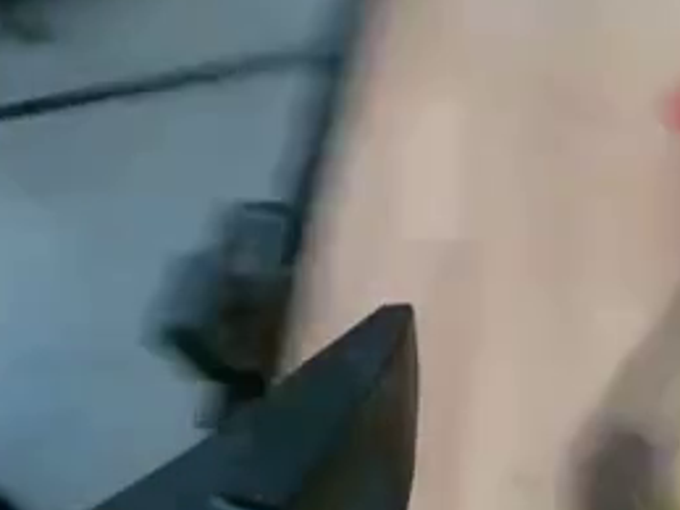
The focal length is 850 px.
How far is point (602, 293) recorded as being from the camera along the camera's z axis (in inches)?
14.65

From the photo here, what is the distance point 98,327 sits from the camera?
1.856 metres

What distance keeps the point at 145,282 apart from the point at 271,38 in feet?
2.484

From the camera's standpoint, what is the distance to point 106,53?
253.8 centimetres

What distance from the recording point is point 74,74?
8.315 ft

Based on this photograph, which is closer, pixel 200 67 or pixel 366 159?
pixel 366 159

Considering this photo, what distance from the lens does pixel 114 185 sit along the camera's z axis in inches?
84.51

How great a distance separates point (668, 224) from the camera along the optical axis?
14.91 inches

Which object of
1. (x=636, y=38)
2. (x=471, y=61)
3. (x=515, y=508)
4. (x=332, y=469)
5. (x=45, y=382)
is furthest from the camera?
(x=45, y=382)

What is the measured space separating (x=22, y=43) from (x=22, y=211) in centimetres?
78.5

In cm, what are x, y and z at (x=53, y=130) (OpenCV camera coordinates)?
(-73.2, -33.4, 240.4)

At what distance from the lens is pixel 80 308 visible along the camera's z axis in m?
1.915

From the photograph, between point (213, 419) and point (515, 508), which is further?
point (213, 419)

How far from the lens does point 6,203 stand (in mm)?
2273

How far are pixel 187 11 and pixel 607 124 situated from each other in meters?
2.228

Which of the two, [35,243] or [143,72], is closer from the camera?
[35,243]

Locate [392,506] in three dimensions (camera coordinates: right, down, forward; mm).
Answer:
(6, 27, 95)

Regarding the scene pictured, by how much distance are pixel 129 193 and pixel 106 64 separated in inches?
22.62

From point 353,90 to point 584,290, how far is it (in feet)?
0.736

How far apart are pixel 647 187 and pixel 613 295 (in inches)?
2.53

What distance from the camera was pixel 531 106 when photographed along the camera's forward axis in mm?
464

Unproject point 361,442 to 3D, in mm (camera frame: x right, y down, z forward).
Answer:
(2, 17, 80)

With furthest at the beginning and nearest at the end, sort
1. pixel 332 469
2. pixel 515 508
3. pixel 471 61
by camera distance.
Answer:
1. pixel 471 61
2. pixel 515 508
3. pixel 332 469
